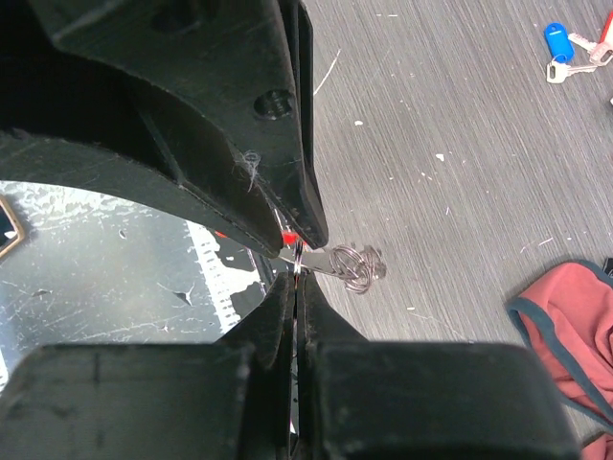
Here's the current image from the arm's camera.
Prompt: Find the depth of point <222, 230>. Answer in mm.
Response: About 120 millimetres.

Prompt: Find the depth of point <193, 288>. Answer in mm.
Response: About 493 millimetres.

Prompt: Find the depth of point <32, 162>. Answer in mm.
Response: About 66 millimetres.

Prompt: Find the depth of point <102, 253>. Answer in mm.
Response: About 515 millimetres.

Prompt: Find the depth of point <389, 317>. Answer in mm.
Response: About 454 millimetres.

Prompt: Find the depth of point <383, 156>. Answer in mm.
Response: About 458 millimetres.

